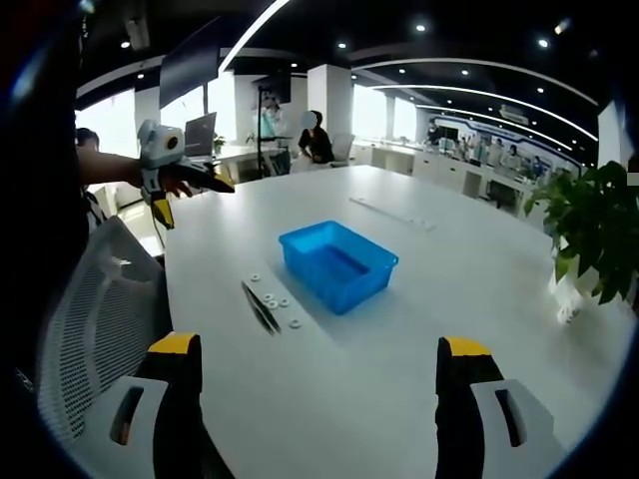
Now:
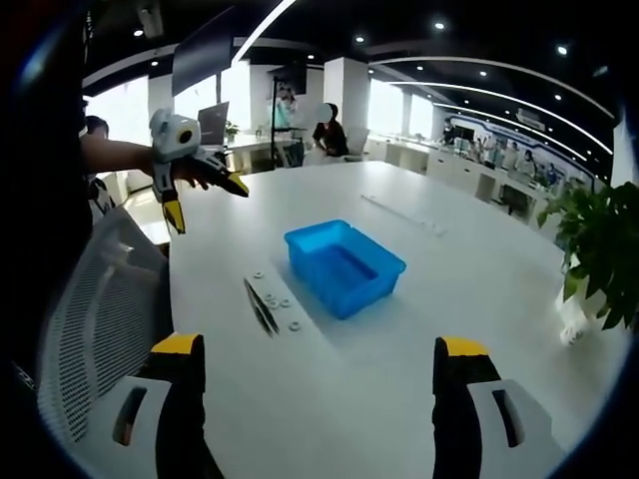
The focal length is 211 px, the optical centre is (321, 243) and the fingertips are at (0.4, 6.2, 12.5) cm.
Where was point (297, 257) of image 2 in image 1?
[293, 258]
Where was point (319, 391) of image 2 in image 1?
[322, 385]
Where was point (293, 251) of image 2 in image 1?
[288, 253]
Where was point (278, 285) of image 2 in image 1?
[275, 286]
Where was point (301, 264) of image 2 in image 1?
[297, 265]
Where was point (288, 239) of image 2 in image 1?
[282, 241]
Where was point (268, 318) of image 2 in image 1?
[269, 317]
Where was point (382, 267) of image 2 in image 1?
[375, 263]
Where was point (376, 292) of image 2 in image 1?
[372, 287]
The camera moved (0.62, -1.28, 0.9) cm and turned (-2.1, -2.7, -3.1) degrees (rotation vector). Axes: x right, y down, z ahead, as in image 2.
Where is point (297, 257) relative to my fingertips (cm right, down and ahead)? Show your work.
In image 1: (293, 258)
Lens distortion: small
Corrected for the turn = (293, 258) rotated by (2.1, 2.7, 3.1) degrees = (303, 249)
Disparity in y = 249 - 257 = -8 px, too small to triangulate
Depth ≈ 33.0 cm
Right of the camera = (x - centre x) × depth / focal length = (297 - 321) × 33.0 / 211 = -3.8 cm
Down from the camera = (y - centre y) × depth / focal length = (257 - 243) × 33.0 / 211 = 2.2 cm
Offset = (right, down, depth) - fingertips = (-3.8, 2.2, 33.0) - (0.4, 6.2, 12.5) = (-4.2, -4.0, 20.5) cm
If I closed now, would that point be between the fingertips? no
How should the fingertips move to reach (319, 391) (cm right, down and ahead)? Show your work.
In image 1: (322, 385)
Lens distortion: too large to triangulate
Depth ≈ 18.2 cm
Right of the camera ≈ -0.3 cm
Down from the camera ≈ 15.5 cm
Offset = (right, down, depth) - fingertips = (-0.3, 15.5, 18.2) - (0.4, 6.2, 12.5) = (-0.7, 9.3, 5.7) cm
If I closed now, would that point be between the fingertips? no
